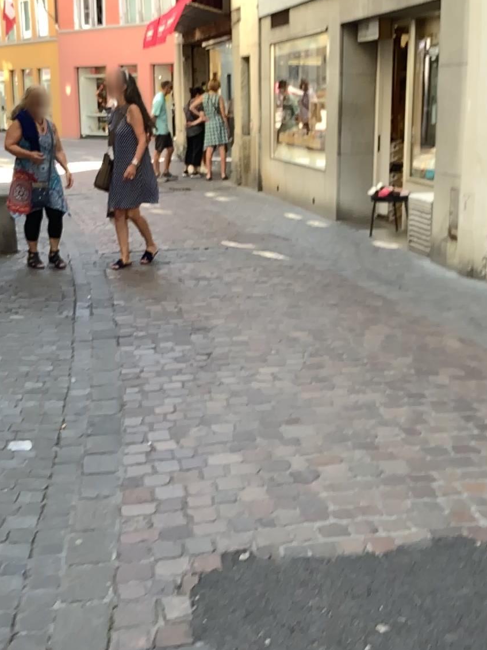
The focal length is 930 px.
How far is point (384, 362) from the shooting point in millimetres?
4881

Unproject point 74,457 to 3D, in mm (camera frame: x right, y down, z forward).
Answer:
(-662, 521, 3658)

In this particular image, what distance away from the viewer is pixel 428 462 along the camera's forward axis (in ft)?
11.6

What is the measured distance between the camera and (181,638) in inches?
95.5

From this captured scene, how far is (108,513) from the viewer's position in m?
3.15

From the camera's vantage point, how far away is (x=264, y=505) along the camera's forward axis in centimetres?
318

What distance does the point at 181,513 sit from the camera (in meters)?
3.13

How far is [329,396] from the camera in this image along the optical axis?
170 inches

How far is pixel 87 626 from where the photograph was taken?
2.50m

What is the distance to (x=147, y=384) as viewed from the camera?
4558mm
